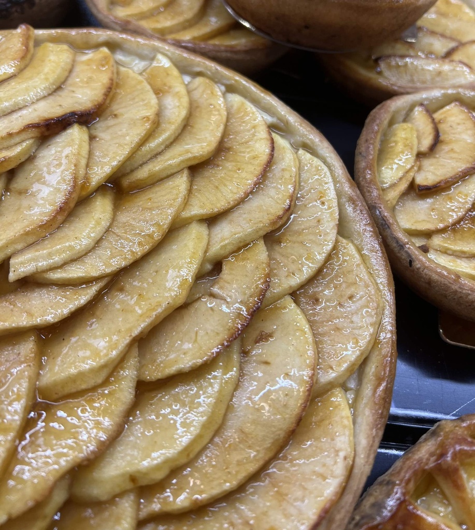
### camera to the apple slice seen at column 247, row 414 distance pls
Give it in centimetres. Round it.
19

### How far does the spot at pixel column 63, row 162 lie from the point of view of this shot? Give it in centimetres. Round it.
20

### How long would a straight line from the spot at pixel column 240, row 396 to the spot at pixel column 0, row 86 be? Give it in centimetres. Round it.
12

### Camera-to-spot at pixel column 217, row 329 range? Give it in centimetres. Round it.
19

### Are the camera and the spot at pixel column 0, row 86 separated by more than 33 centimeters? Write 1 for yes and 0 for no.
0

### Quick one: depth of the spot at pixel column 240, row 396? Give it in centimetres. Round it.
19

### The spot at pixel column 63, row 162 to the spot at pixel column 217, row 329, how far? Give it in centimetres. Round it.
6

